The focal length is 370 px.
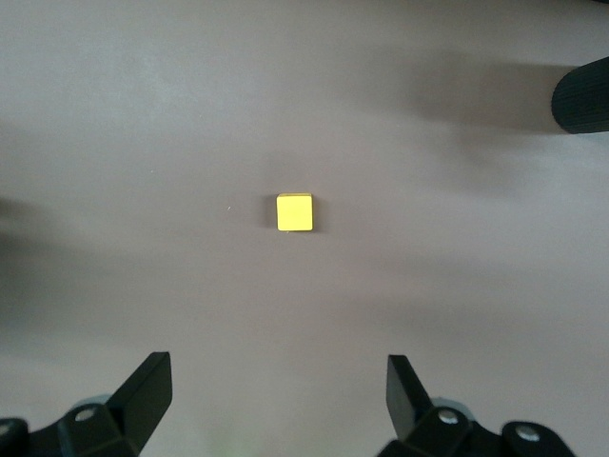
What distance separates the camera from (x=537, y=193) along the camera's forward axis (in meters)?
0.566

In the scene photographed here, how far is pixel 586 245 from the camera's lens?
580mm

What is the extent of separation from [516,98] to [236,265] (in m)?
0.495

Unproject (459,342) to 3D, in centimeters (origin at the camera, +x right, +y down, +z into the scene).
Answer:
(25.6, 18.9, 61.5)

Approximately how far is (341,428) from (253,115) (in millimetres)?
553

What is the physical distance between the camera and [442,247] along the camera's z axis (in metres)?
0.584

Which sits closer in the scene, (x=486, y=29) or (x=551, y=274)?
(x=486, y=29)

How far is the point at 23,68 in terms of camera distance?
541 mm

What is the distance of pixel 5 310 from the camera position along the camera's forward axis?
2.020 ft

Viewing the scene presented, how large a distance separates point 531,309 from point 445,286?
151 millimetres

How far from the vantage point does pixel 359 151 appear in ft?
1.829

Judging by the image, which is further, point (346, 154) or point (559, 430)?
point (559, 430)

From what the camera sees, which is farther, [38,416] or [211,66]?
[38,416]

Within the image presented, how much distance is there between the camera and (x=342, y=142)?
21.85 inches

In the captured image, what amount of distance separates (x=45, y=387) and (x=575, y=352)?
91.9 cm

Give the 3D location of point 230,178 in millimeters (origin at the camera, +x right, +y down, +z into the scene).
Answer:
(-117, -79, 568)

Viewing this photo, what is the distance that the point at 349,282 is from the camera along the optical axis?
0.598 metres

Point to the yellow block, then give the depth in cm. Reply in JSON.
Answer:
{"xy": [294, 213], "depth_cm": 52.6}
